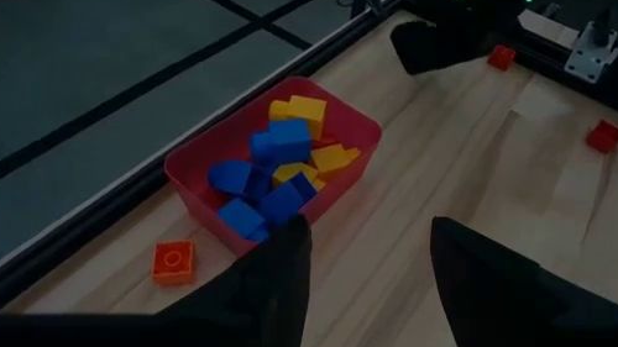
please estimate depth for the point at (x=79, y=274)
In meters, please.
Maybe 0.363 m.
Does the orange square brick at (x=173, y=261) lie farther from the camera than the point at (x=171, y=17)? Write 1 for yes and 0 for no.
0
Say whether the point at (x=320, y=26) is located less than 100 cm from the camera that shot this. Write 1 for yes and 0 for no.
0
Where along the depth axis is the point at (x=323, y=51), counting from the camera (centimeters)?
About 57.4 cm from the camera.
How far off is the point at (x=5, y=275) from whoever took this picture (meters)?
Close to 0.344 m.
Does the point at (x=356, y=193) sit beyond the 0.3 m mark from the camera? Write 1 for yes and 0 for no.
1
